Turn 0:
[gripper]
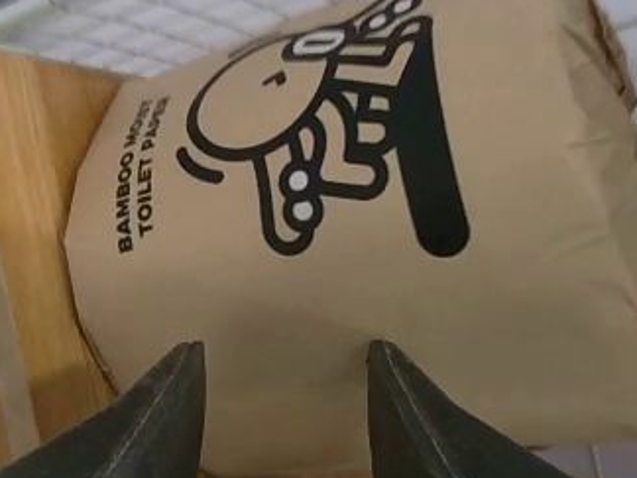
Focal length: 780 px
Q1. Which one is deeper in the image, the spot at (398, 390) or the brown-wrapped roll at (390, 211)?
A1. The brown-wrapped roll at (390, 211) sits farther back.

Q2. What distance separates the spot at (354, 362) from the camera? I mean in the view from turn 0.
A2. I'd estimate 6.1 inches.

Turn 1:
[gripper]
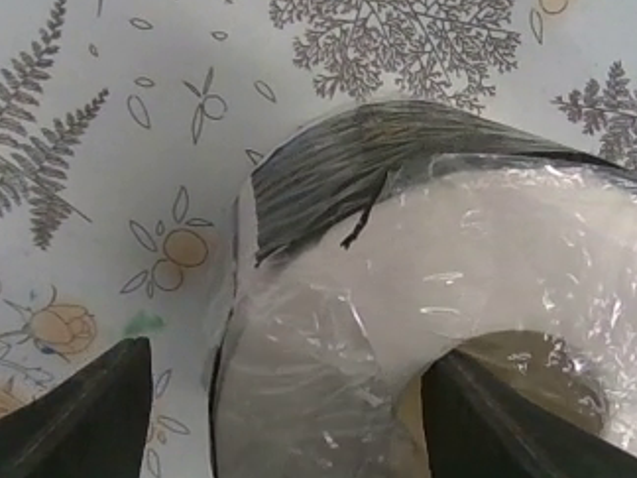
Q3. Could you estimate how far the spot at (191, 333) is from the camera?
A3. Depth: 9.1 inches.

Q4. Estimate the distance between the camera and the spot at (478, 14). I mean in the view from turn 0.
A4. Estimated at 5.8 inches.

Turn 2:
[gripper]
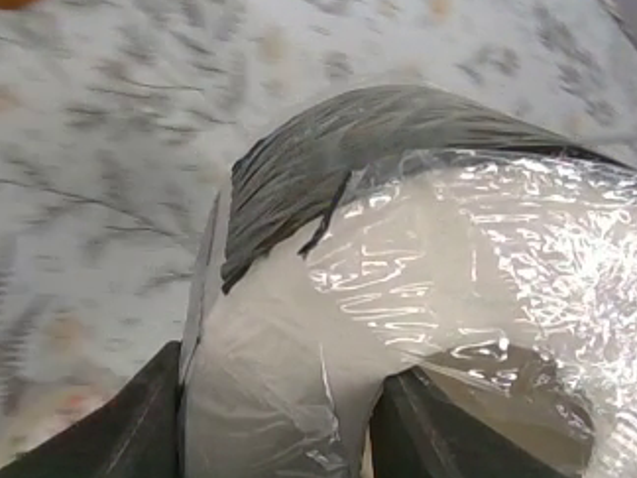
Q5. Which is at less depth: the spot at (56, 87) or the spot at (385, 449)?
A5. The spot at (385, 449), it seems.

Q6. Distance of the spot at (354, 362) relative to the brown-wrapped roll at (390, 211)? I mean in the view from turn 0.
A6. Close to 1.3 inches.

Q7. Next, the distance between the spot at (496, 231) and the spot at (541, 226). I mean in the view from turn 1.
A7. My estimate is 0.3 inches.

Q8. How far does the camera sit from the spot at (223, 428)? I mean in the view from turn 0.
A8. 6.8 inches, roughly.

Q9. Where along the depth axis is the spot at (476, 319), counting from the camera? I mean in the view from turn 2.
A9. It's 5.0 inches away.

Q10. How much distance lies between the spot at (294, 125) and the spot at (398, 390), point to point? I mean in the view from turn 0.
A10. My estimate is 2.5 inches.

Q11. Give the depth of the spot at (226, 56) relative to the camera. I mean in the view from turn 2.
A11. Around 13.8 inches.

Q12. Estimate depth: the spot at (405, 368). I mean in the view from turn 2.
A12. 4.9 inches from the camera.

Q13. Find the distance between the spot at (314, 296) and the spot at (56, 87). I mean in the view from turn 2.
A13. 8.5 inches

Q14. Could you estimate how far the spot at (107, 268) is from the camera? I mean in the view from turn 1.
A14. Estimated at 8.8 inches.

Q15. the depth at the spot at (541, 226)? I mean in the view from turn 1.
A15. The camera is 4.8 inches from the spot at (541, 226).

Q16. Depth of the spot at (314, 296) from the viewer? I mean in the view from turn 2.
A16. Close to 5.0 inches.

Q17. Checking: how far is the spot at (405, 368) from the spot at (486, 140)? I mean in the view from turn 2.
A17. Estimated: 1.7 inches.

